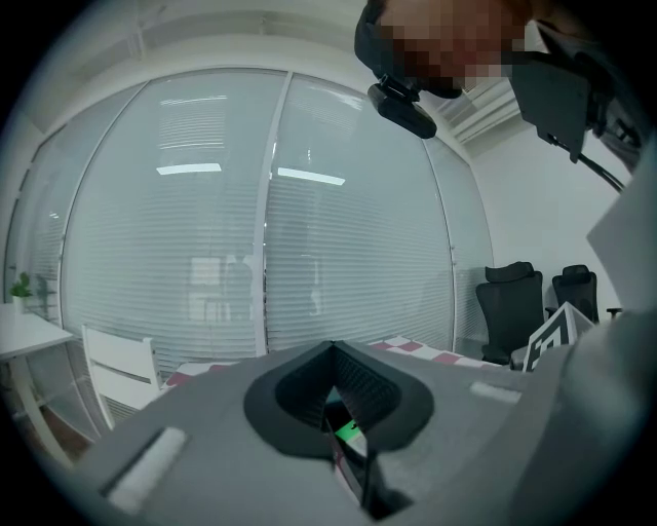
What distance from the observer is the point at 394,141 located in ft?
2.57

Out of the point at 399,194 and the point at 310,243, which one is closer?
the point at 310,243

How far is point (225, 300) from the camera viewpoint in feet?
1.36

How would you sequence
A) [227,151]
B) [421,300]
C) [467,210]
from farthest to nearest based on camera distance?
1. [467,210]
2. [421,300]
3. [227,151]

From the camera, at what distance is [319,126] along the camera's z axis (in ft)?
1.99

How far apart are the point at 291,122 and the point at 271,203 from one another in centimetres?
44.8

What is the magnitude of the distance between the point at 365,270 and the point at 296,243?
28.6 centimetres

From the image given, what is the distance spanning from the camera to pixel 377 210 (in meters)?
0.65

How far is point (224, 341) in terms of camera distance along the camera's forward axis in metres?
0.40

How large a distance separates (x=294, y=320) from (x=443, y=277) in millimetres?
844

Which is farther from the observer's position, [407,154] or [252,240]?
[407,154]

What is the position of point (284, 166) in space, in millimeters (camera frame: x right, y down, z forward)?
(-176, -376, 528)

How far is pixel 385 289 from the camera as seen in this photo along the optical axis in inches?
24.61

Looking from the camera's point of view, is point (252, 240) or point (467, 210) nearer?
point (252, 240)

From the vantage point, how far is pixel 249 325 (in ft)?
1.42

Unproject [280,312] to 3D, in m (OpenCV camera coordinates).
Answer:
(-0.160, 0.157, 0.474)

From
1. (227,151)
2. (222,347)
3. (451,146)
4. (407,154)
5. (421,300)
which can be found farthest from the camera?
(451,146)

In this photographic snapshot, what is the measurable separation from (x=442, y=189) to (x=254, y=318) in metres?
1.34

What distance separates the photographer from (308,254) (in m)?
0.53

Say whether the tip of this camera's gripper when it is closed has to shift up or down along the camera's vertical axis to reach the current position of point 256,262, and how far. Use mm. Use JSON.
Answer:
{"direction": "up", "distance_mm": 59}

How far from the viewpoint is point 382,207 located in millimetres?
667

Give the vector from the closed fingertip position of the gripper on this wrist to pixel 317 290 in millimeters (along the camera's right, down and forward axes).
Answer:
(-52, 36, 417)

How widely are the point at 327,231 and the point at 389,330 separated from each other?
48.6 centimetres

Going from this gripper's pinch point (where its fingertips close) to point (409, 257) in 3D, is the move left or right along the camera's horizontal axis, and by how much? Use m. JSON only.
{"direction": "right", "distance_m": 0.367}

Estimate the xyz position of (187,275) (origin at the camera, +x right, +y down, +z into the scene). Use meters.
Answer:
(-0.440, 0.036, 0.376)

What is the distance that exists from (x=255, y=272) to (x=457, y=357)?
0.66 m

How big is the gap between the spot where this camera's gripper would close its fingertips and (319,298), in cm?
42.4
